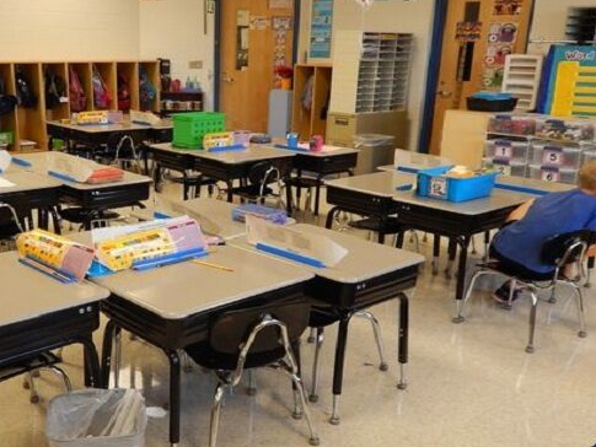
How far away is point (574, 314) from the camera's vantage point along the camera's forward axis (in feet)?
14.7

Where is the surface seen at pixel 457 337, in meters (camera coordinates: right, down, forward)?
(0.91, 0.66, 4.00)

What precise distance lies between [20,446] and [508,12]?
692 cm

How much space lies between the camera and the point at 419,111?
8694mm

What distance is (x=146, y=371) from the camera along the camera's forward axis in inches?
131

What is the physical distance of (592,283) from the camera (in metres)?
5.09

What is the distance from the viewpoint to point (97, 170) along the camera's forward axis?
4.34 m

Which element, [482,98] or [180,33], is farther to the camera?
[180,33]

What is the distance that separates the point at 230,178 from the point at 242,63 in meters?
4.93

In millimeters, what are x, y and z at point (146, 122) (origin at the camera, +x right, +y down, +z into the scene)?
(-1698, -1139, 7371)

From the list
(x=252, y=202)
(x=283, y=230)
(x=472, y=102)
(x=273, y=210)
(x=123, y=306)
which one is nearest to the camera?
(x=123, y=306)

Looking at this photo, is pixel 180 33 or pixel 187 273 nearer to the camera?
pixel 187 273

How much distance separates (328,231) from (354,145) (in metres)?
4.80

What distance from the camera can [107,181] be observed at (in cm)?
430

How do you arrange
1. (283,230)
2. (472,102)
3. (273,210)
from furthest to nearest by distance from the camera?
1. (472,102)
2. (273,210)
3. (283,230)

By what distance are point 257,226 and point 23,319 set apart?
4.01ft

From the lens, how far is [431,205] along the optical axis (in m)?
4.10

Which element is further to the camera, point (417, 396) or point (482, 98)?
point (482, 98)

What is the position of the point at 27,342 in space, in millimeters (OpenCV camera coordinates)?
(-930, 409, 2197)

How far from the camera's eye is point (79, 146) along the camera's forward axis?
23.4 feet

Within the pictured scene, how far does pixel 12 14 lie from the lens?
852cm

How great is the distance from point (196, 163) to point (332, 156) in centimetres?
117

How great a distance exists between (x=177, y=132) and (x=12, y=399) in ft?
11.0
